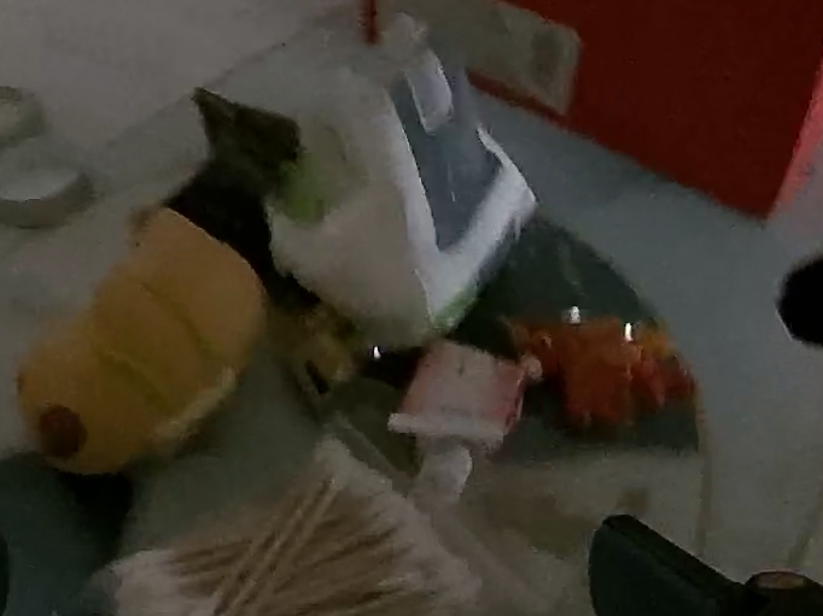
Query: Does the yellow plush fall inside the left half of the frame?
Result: yes
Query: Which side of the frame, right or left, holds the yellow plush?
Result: left
